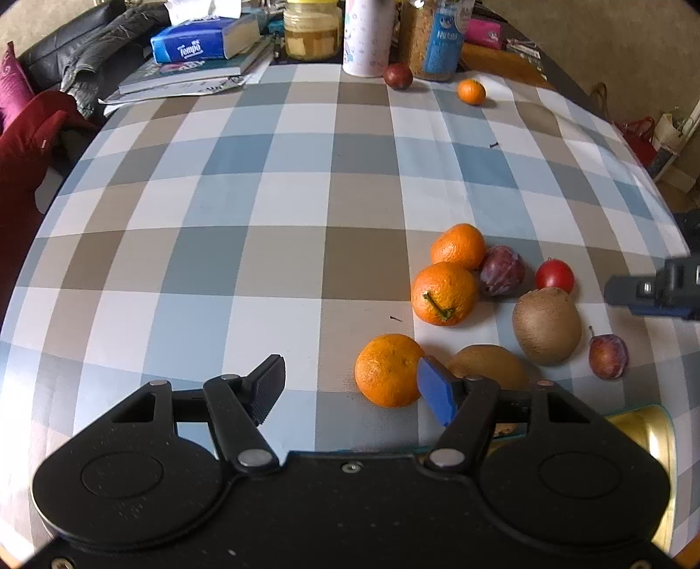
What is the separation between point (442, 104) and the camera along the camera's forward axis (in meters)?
0.362

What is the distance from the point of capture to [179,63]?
38.7 centimetres

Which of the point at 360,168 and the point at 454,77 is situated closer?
the point at 360,168

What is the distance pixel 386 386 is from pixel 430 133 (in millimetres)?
280

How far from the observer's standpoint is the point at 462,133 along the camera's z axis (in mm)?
332

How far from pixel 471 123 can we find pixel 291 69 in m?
0.267

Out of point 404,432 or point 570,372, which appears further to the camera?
point 570,372

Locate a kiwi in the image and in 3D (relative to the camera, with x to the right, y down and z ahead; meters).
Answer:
(486, 363), at (0.073, 0.042, 0.164)

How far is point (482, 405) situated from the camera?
8.1cm

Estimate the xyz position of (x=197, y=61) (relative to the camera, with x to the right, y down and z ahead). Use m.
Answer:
(-0.248, -0.355, 0.385)

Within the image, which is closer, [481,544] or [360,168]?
[481,544]

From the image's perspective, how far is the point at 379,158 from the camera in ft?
0.983

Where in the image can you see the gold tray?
[647, 442]

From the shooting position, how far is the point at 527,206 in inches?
11.17

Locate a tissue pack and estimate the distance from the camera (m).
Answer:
(197,42), 0.352 m

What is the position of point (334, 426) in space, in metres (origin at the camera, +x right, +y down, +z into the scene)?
(-0.011, 0.086, 0.187)

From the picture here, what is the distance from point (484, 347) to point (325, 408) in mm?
102

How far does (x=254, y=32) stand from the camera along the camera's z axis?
0.400 meters

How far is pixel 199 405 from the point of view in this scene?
0.291ft

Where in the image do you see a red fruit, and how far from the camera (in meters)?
(554, 275), 0.214 meters

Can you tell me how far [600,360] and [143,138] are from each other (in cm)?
52.4
